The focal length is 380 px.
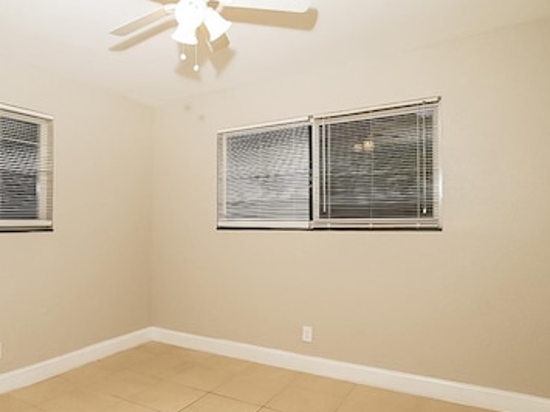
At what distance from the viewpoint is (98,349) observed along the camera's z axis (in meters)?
3.31

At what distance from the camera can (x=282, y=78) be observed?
354cm

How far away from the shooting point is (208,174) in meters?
3.81

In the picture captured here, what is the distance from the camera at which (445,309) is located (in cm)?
297

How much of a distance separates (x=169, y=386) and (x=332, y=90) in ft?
9.01

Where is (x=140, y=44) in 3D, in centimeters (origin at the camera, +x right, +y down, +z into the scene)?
(-99, -116, 266)

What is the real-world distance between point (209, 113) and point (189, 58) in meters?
0.84

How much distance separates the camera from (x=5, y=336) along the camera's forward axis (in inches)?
100

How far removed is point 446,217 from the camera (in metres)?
2.99

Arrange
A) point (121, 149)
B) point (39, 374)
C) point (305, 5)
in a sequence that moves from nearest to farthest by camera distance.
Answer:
point (305, 5), point (39, 374), point (121, 149)

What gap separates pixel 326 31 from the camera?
276cm

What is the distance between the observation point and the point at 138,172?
3.89 m

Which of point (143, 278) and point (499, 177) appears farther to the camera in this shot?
point (143, 278)

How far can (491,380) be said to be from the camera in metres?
2.87

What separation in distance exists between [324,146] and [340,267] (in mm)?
1014

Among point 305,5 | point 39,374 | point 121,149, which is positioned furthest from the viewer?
point 121,149

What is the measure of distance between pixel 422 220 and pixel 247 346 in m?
1.85

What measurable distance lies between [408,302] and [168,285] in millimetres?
2299

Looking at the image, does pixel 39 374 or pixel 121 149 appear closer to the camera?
pixel 39 374

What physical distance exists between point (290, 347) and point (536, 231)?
1.96m

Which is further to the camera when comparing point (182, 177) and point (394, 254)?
point (182, 177)

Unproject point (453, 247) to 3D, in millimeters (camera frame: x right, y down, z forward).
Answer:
(1206, 300, 2971)

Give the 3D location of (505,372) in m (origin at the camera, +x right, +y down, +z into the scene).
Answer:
(1.48, 1.12, 2.84)
